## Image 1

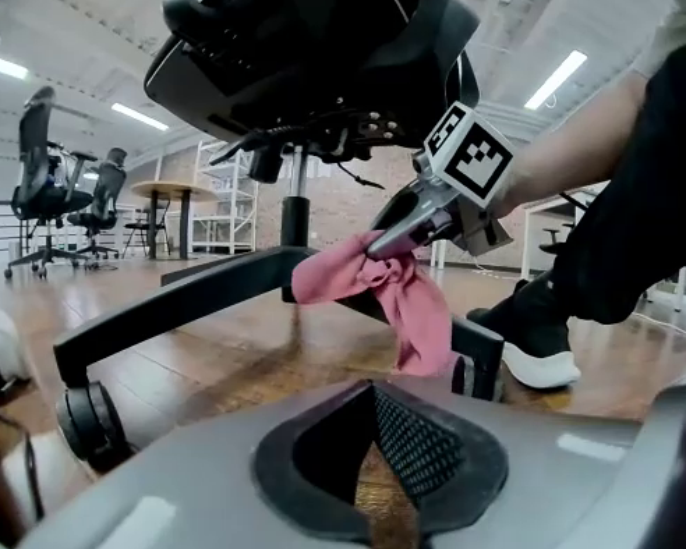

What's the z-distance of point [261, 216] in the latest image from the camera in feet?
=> 12 ft
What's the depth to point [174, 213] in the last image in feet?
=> 10 ft
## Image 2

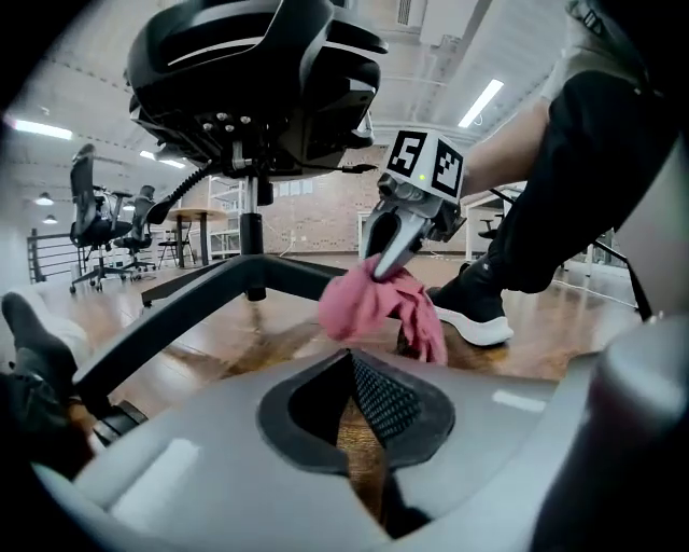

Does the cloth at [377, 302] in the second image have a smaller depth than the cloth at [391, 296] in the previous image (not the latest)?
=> Yes
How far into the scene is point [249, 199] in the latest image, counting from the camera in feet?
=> 1 ft
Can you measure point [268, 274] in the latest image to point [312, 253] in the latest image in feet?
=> 10 ft
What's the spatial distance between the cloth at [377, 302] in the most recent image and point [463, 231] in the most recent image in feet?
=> 13 ft
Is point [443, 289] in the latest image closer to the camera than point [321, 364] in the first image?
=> No
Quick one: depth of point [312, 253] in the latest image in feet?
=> 11 ft
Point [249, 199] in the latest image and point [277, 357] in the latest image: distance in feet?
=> 1 ft
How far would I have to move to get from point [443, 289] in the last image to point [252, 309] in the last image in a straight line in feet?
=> 2 ft
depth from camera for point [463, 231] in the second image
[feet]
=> 10 ft
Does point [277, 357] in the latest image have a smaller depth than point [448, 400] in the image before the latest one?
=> No
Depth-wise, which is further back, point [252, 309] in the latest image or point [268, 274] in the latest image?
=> Point [252, 309] in the latest image
